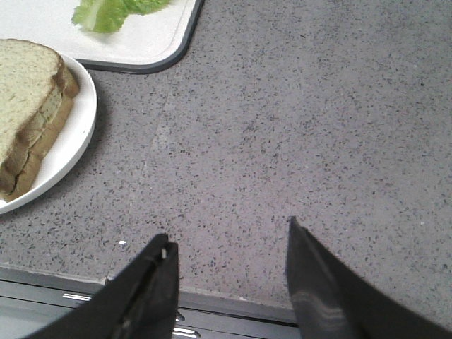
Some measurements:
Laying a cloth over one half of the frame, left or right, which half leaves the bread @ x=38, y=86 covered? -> left
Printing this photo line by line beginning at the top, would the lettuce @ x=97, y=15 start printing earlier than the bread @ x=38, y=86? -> yes
